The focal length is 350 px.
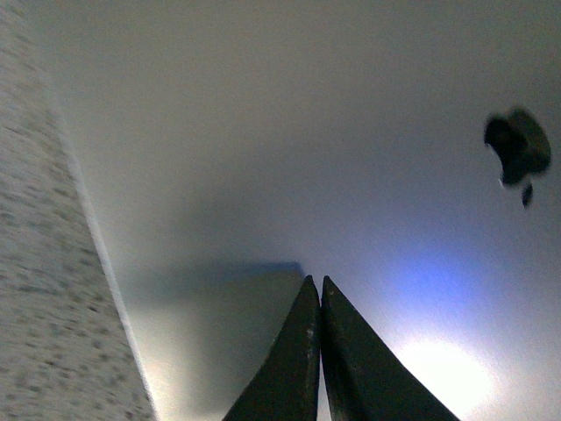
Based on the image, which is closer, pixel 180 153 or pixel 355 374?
pixel 355 374

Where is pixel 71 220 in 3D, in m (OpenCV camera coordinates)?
(-0.063, 0.001, 0.104)

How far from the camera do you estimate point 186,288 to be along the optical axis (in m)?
0.098

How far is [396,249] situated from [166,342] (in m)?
0.074

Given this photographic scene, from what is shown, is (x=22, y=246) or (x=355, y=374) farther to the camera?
(x=22, y=246)

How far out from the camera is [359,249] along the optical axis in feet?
0.354

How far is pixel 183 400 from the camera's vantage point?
98 millimetres

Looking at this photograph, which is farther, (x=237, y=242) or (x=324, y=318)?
(x=237, y=242)

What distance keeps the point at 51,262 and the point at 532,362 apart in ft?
0.518

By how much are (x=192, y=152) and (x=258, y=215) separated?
0.026 meters

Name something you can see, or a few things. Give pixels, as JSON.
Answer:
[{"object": "bare lid", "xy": [264, 131]}, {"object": "logo", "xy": [517, 149]}]

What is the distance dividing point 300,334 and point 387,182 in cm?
6.1

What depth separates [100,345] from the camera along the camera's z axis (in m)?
0.103

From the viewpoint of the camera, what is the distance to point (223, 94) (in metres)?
0.103

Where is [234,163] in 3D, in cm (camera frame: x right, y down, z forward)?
(-1.3, -1.5, 10.3)

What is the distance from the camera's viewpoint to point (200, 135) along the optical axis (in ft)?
0.331

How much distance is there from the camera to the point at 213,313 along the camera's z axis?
0.098 metres

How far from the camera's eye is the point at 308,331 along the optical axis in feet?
0.242
